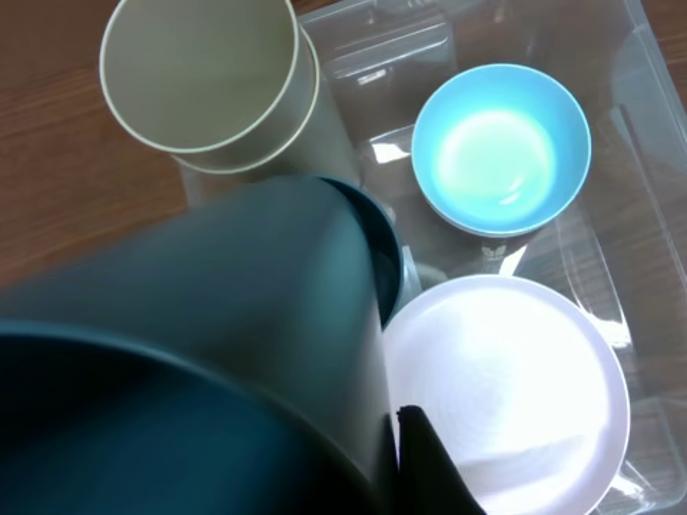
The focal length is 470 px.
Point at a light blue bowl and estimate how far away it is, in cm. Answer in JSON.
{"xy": [501, 145], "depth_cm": 35.9}
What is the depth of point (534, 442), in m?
0.33
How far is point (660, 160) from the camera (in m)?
0.26
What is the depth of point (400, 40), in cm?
29.6
